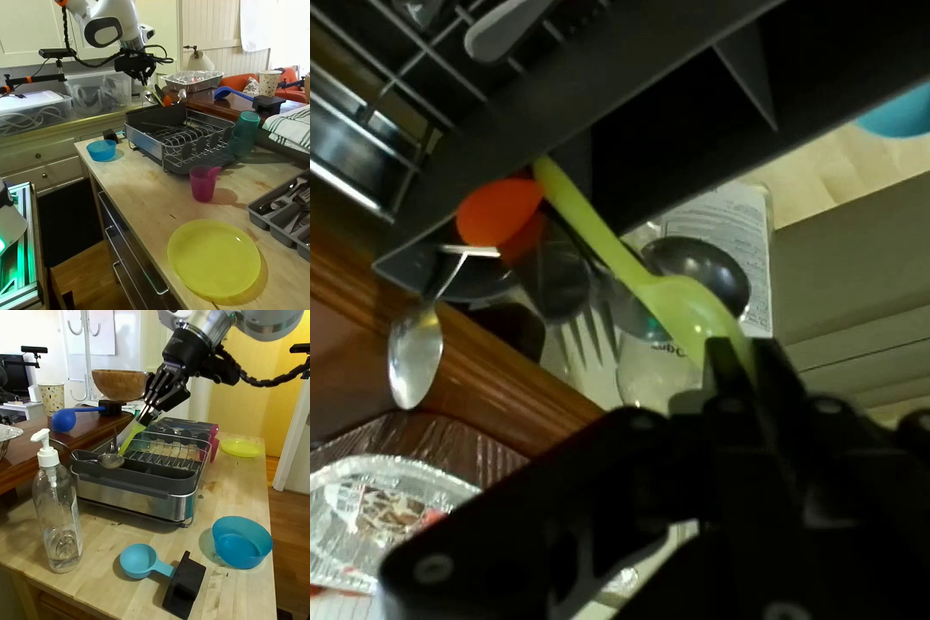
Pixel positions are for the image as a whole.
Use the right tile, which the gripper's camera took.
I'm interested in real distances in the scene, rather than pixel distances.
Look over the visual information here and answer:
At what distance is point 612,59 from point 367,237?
0.18 m

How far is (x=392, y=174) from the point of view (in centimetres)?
36.6

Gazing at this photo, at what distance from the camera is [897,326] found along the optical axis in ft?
2.69

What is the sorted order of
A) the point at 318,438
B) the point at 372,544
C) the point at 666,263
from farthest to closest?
the point at 372,544 → the point at 318,438 → the point at 666,263

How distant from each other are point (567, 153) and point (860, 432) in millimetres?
216

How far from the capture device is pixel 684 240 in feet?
0.88

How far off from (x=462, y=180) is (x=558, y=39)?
9.2 centimetres

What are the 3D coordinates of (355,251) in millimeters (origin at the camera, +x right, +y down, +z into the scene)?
(-149, -33, 358)

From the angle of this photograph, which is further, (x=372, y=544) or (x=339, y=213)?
(x=372, y=544)

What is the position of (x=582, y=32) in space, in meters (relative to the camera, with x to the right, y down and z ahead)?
(-0.018, -0.138, 0.314)

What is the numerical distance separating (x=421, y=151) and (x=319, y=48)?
0.240 feet

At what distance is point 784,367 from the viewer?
0.15m

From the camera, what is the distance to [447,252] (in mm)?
338

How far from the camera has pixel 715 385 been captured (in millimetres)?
146

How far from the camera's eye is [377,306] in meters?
0.37

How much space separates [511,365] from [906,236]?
65.4cm

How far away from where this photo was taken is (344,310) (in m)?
0.36

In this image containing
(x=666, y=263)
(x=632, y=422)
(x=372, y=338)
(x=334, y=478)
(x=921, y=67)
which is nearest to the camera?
(x=632, y=422)

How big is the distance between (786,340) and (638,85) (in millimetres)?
748

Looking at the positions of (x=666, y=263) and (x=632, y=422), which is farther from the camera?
(x=666, y=263)

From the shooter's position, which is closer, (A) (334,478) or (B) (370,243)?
(B) (370,243)

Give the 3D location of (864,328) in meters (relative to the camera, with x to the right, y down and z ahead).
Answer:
(0.328, 0.025, 0.846)

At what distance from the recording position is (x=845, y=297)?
888 mm
